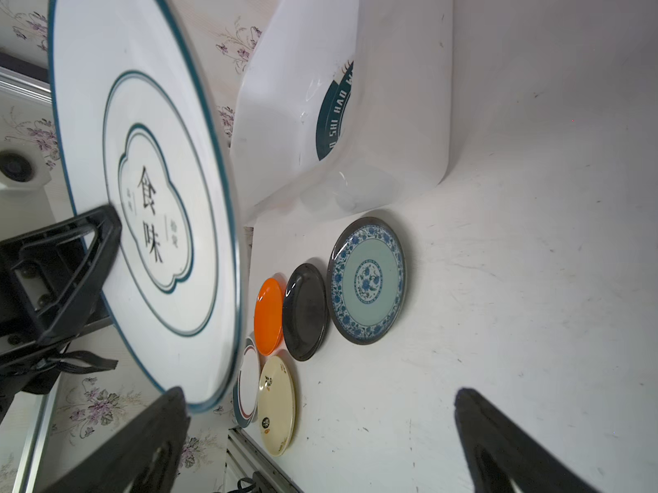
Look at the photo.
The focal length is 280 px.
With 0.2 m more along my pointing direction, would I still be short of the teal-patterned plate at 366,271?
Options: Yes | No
Yes
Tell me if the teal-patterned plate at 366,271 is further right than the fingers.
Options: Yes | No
Yes
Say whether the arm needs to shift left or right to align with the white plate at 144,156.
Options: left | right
left
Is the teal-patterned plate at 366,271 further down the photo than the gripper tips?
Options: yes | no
no
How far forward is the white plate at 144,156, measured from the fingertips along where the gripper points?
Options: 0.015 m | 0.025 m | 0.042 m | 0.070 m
0.070 m
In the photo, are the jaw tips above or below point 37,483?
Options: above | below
above
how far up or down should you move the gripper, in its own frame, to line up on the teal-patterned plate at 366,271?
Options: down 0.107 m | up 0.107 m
down 0.107 m
